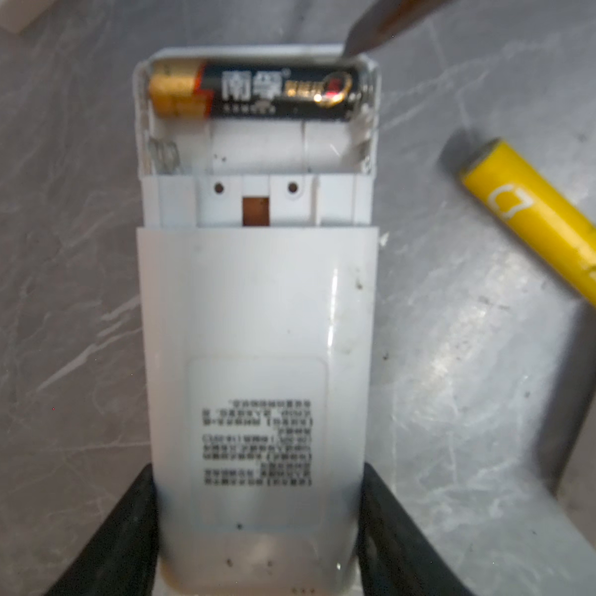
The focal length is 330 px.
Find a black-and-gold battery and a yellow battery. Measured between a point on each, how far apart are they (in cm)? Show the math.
Black-and-gold battery: pixel (195, 88), depth ≈ 6.8 cm
Yellow battery: pixel (593, 263), depth ≈ 6.8 cm
Difference across the image ≈ 8.8 cm
Depth difference = 6.8 - 6.8 = 0.0 cm
Distance = sqrt(difference across the image^2 + depth difference^2) = sqrt(8.8^2 + 0.0^2) = 8.8 cm
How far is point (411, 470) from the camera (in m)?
0.10
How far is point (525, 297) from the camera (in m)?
0.08
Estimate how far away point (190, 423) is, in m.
0.07
